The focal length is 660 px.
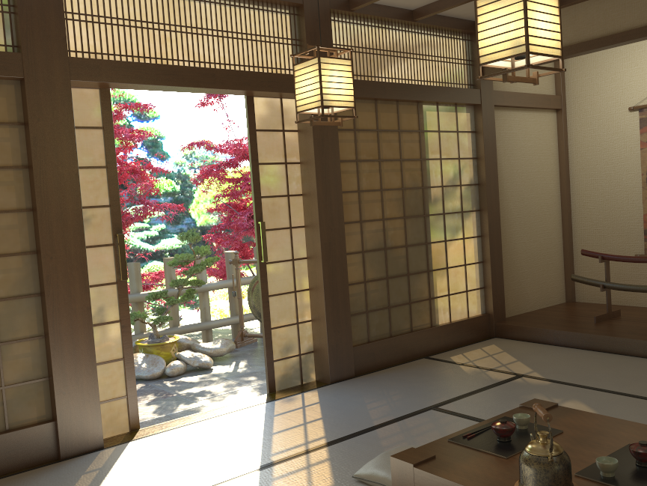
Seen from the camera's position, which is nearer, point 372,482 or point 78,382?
point 372,482

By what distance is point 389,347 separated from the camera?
18.4ft

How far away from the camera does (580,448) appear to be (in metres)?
2.66

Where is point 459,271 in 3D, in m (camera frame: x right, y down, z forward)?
(1.28, 0.27, 6.23)

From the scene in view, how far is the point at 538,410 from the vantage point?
7.47 feet

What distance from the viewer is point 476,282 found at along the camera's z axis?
21.0 feet

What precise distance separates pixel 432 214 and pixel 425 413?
222 cm

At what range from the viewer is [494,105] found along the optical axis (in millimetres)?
6396

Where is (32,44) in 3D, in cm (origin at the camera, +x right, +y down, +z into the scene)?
(-167, -113, 378)

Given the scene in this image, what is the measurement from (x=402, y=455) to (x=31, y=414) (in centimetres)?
235

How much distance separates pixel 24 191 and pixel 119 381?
1353mm

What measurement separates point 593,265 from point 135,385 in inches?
196

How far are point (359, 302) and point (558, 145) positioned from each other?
3.23 meters

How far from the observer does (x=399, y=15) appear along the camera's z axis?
5.61 metres

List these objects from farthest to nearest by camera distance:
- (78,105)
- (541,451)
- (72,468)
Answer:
(78,105) > (72,468) > (541,451)

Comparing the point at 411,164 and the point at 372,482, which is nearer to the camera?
the point at 372,482

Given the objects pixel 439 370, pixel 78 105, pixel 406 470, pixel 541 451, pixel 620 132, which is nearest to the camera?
pixel 541 451

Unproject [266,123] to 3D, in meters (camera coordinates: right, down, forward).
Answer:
(-0.43, -0.90, 5.02)

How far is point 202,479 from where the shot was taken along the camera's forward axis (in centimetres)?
345

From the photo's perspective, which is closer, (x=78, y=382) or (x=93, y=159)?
(x=78, y=382)

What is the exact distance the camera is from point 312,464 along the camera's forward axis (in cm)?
355

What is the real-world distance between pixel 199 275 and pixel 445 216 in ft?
9.82

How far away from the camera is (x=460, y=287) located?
6.24m
